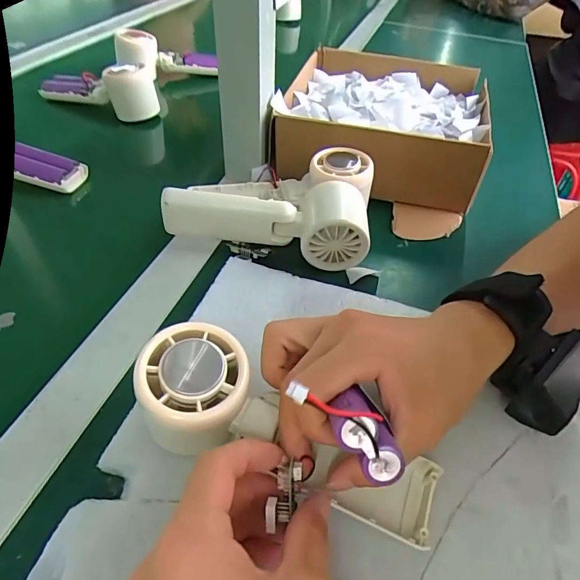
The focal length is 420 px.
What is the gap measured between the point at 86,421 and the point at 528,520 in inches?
9.96

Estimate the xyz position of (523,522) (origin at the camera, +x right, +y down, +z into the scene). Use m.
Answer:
(0.121, 0.120, 0.218)

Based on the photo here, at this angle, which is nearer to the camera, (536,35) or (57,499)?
(57,499)

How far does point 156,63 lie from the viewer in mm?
616

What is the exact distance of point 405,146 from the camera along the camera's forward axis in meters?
0.377

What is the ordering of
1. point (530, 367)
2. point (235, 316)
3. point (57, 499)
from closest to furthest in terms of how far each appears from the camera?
point (57, 499), point (530, 367), point (235, 316)

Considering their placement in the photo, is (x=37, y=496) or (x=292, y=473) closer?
(x=292, y=473)

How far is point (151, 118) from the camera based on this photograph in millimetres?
531

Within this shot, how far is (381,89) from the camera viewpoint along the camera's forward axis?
0.462 metres

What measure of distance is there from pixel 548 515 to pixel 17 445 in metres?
0.294

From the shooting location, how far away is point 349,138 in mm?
383

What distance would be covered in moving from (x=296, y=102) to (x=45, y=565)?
16.87 inches

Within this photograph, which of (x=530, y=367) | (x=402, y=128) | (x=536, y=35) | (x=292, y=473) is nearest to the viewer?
(x=292, y=473)

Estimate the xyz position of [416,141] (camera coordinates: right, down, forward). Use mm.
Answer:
(112, -132, 372)

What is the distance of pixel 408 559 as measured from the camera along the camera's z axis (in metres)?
0.206

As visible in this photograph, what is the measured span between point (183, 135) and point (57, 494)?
601 millimetres

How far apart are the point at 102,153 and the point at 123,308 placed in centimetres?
31.8

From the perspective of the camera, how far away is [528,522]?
218 mm

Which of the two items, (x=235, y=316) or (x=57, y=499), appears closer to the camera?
(x=57, y=499)

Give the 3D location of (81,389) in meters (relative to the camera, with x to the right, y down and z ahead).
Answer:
(-0.132, 0.063, 0.266)

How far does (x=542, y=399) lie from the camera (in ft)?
0.769

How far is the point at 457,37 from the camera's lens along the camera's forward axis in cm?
87.5

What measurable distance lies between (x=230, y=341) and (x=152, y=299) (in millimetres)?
137
